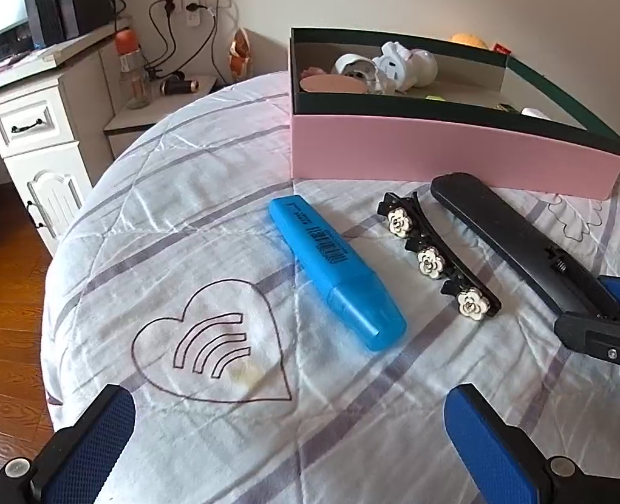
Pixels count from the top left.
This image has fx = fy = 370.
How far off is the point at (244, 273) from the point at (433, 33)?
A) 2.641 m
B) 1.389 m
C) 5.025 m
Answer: B
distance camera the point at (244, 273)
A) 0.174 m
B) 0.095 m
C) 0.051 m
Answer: A
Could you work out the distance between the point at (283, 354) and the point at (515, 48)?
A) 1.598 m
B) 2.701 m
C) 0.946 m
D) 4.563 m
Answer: A
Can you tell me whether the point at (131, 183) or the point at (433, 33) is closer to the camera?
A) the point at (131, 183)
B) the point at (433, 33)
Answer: A
